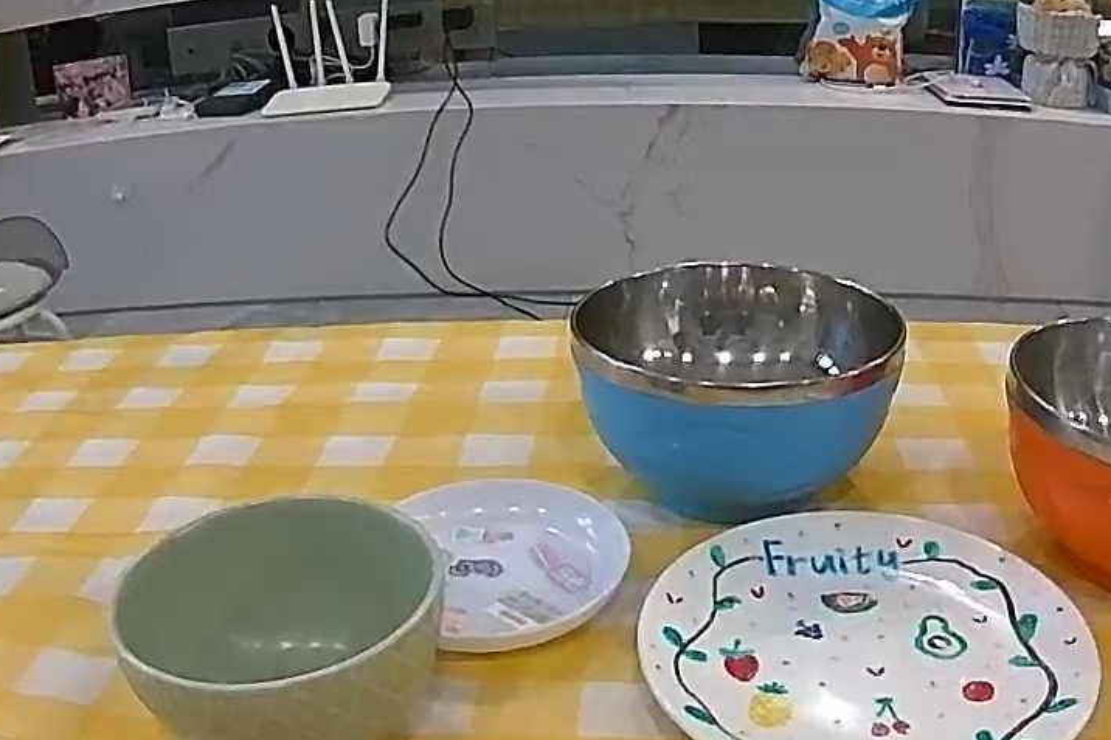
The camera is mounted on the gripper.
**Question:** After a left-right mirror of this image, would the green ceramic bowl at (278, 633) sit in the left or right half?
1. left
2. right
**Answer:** 2

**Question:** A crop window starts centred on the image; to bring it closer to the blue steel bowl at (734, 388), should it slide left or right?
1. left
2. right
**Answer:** 2

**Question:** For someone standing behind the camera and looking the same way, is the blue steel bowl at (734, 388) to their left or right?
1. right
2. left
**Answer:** 1

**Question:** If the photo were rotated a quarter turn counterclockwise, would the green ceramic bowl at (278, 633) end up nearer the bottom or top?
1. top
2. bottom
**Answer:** 2

